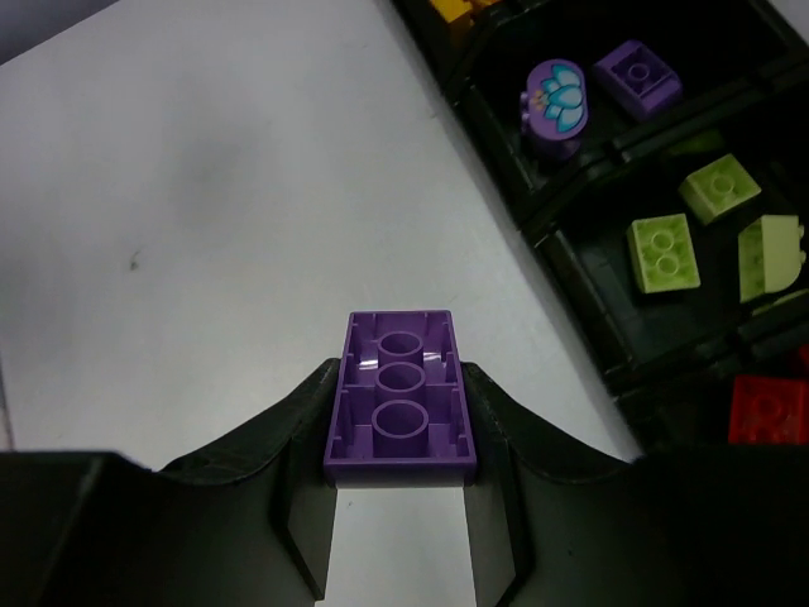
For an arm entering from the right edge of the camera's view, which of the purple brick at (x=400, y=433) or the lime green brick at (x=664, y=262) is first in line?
The lime green brick
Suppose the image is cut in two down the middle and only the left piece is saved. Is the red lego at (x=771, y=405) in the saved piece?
No
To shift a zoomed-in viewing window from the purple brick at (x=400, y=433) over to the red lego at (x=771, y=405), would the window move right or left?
Right
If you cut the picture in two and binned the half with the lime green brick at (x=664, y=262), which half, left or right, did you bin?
Right
